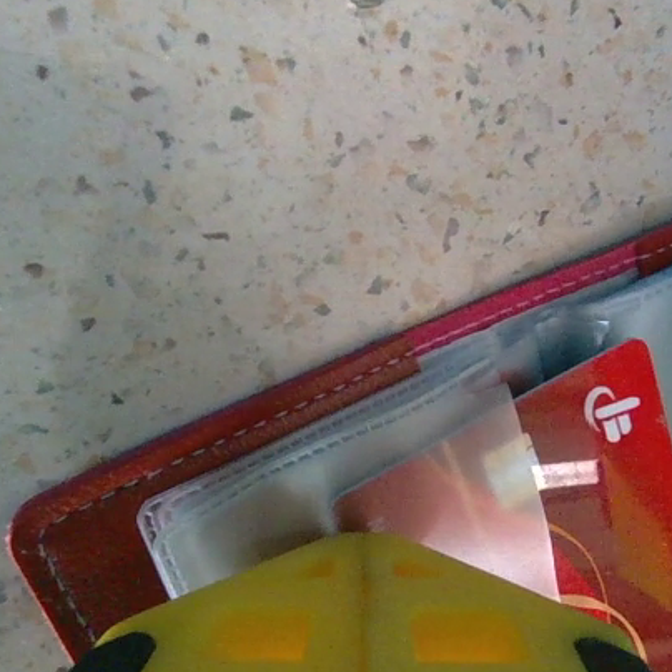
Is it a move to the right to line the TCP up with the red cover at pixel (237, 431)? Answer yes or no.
No.
